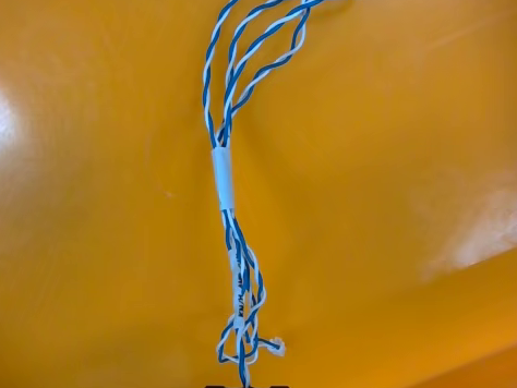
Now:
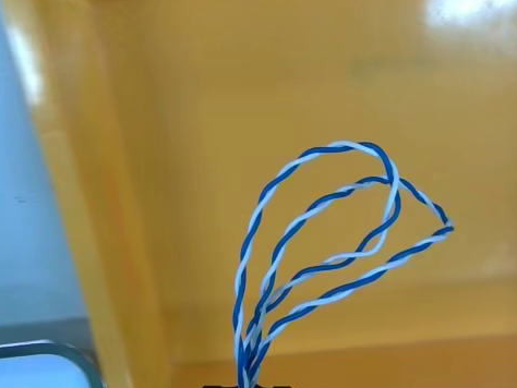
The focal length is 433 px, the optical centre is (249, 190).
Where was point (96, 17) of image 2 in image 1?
out of view
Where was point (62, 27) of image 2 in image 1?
out of view
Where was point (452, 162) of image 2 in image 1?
[355, 78]
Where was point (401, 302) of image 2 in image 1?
[356, 340]
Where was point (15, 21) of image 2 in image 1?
out of view
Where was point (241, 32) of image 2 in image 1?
out of view
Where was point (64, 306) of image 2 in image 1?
out of view
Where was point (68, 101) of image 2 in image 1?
out of view
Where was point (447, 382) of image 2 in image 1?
out of view
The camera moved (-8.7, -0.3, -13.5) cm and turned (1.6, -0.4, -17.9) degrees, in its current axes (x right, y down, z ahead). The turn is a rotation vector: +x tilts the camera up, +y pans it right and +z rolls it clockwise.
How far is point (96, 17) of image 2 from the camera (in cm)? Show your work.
Same point in image 1: out of view, so can't triangulate
Depth ~ 26.7 cm
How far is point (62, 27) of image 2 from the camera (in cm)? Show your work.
Same point in image 1: out of view, so can't triangulate
Depth ~ 23.8 cm
